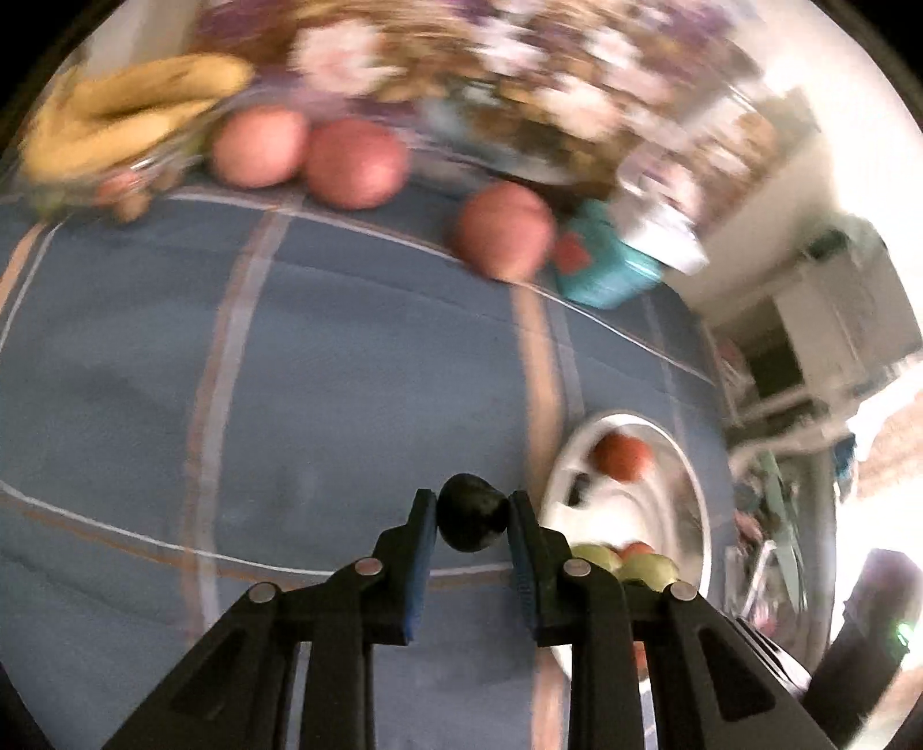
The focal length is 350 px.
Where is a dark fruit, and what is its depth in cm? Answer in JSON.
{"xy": [472, 511], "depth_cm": 11.7}
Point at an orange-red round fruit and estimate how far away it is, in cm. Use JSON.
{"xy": [357, 165], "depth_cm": 18.6}
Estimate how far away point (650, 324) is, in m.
0.405
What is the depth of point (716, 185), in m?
0.262
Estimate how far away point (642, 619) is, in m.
0.064
